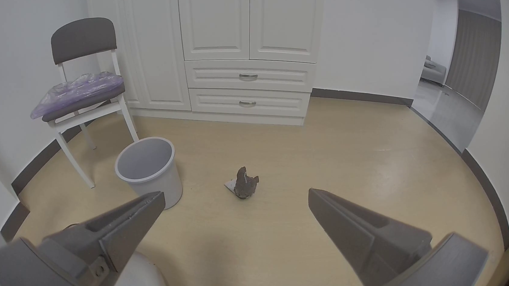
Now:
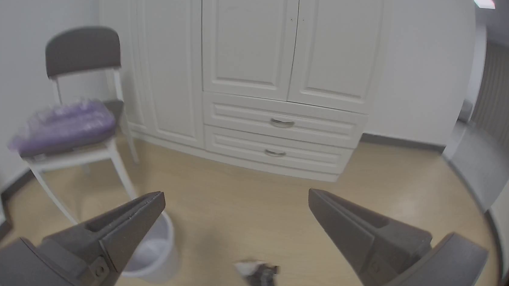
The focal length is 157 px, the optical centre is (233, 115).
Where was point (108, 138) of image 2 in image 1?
[119, 94]
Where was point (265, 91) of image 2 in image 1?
[232, 53]
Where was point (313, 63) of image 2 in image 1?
[265, 28]
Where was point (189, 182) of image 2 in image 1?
[182, 137]
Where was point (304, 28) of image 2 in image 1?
[256, 3]
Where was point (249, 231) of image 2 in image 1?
[233, 161]
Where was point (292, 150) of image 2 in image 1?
[261, 99]
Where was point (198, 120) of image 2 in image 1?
[183, 86]
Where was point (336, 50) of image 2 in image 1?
[281, 16]
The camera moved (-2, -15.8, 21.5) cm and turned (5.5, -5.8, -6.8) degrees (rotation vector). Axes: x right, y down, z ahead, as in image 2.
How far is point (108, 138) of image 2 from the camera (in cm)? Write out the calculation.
In image 1: (119, 94)
Lens distortion: too large to triangulate
Depth by eye ≈ 39.4 cm
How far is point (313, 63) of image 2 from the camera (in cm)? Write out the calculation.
In image 1: (265, 28)
Lens distortion: too large to triangulate
Depth by eye ≈ 57.1 cm
